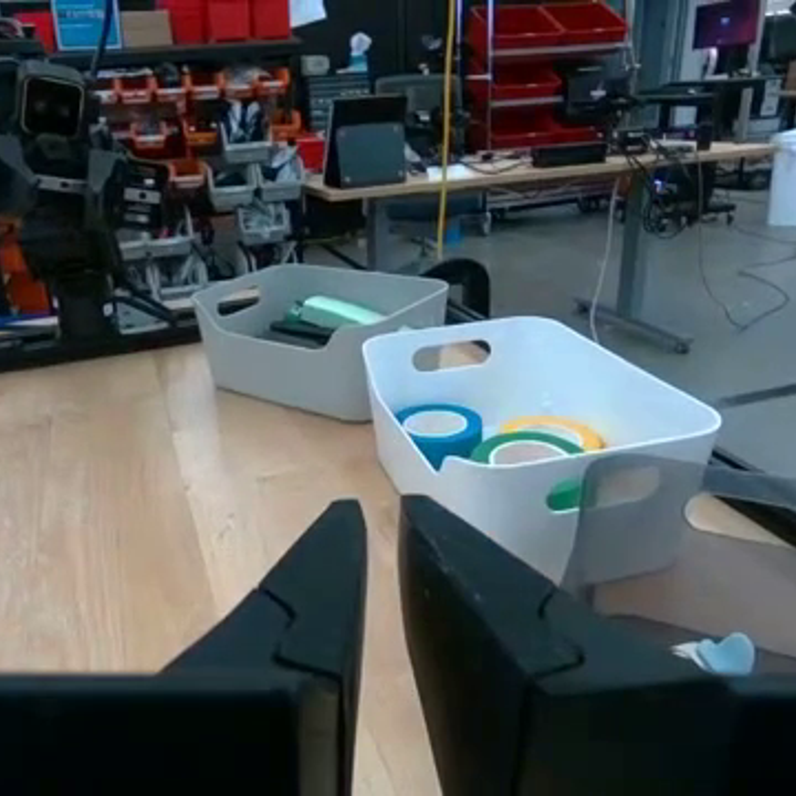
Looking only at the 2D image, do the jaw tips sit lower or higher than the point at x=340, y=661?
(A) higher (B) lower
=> A
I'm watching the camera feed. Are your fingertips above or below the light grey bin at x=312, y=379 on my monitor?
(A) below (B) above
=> A
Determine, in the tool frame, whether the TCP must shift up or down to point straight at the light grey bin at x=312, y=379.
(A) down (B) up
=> A
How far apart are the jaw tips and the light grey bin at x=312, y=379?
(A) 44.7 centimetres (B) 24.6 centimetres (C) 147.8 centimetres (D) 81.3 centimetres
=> A
